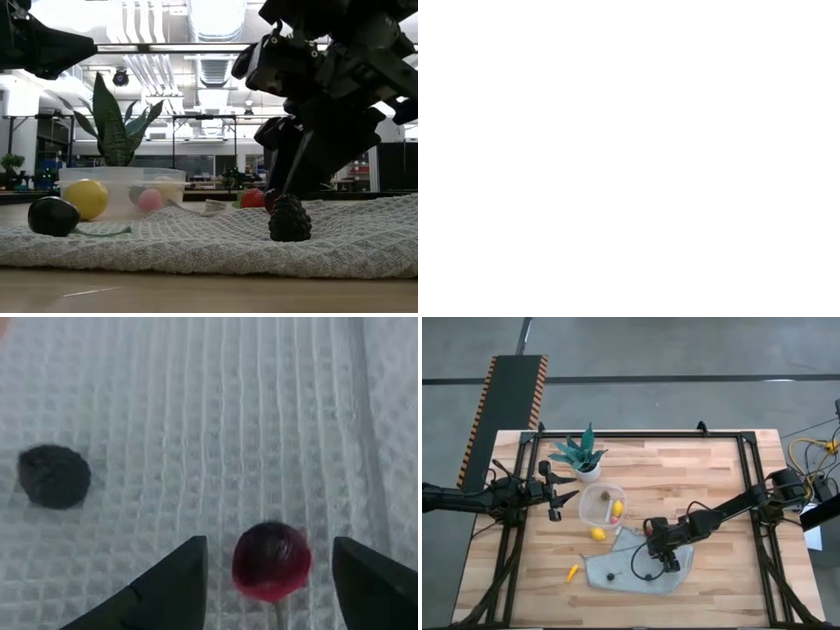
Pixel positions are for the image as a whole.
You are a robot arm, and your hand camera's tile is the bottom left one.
What vertical correction in the tool frame aligns the tool tip with the dark red cherry at column 271, row 559 (cm)? Count up as positive.
Answer:
-0.2
